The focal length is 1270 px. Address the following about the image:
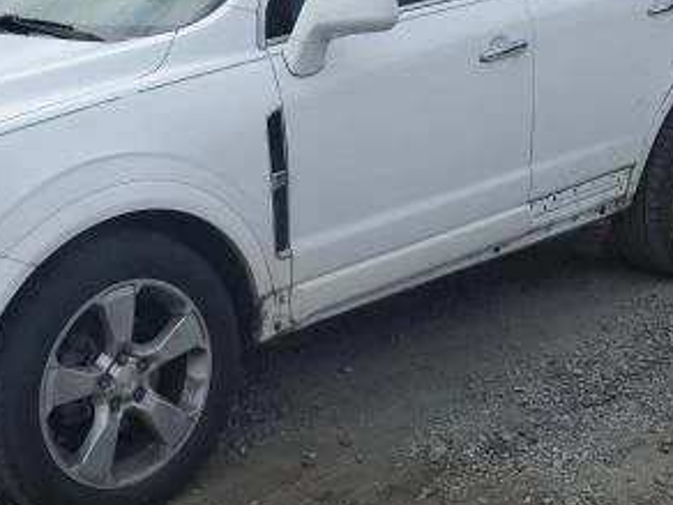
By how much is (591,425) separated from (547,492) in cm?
49

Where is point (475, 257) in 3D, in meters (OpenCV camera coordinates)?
(0.47, 0.01, 4.39)

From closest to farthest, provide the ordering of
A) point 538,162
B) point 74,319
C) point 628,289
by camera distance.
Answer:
point 74,319
point 538,162
point 628,289

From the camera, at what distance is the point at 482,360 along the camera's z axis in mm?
4570

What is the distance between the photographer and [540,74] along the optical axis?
4422 millimetres

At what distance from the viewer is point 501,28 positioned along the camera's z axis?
4276 millimetres

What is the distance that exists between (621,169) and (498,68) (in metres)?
0.91

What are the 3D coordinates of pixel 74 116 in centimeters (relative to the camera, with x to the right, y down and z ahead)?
(-66, -34, 317)

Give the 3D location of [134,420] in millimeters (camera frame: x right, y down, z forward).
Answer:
(-549, 458, 3465)

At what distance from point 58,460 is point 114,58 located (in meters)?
1.07

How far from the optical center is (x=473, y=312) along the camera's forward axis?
5.05m

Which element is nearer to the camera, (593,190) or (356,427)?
(356,427)

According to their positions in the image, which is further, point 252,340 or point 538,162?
point 538,162

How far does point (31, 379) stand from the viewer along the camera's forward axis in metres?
3.08

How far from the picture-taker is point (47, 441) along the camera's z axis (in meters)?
3.16

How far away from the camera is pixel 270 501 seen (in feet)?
11.7

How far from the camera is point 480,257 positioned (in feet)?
14.5

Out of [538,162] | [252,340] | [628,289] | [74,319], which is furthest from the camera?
[628,289]

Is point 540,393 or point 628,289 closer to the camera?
point 540,393

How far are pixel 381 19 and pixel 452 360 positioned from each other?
4.88 feet

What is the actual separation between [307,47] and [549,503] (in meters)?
1.42

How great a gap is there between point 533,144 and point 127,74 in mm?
1654

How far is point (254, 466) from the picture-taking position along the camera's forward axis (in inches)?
148
